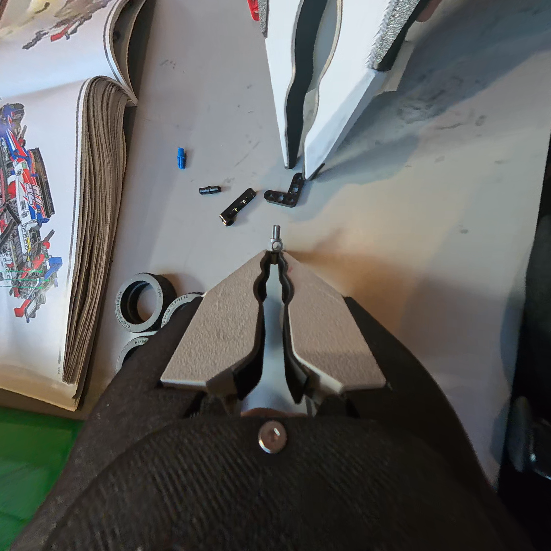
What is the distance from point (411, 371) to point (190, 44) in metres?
0.295

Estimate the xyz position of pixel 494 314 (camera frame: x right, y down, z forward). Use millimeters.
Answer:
(113, 20, 119)

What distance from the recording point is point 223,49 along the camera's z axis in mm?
194

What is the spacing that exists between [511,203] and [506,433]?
117 mm

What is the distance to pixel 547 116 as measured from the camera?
0.126 metres

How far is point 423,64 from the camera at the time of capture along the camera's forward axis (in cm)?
14.8

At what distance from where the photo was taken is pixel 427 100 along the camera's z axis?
0.473ft

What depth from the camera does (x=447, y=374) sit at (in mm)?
121

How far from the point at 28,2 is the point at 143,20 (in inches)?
8.46

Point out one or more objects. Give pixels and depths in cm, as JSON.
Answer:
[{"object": "black pin", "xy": [209, 190], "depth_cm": 17.2}, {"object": "open instruction booklet", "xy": [36, 208], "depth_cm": 18.3}, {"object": "grey table", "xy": [417, 223], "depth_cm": 13.6}, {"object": "small grey connector pin", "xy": [277, 238], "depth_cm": 13.6}, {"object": "black straight beam", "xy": [237, 206], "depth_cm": 16.3}, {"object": "blue pin", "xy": [181, 158], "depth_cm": 18.3}]

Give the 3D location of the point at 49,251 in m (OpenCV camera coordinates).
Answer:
(-0.172, -0.018, 0.176)

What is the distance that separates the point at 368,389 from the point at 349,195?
4.77 inches

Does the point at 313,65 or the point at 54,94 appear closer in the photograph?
the point at 313,65

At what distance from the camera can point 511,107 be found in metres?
0.131

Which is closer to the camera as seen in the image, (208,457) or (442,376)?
(208,457)

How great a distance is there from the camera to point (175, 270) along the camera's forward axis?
176mm

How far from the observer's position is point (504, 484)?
4.22 inches

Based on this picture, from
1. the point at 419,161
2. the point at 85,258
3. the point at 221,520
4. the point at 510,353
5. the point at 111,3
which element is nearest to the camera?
the point at 221,520
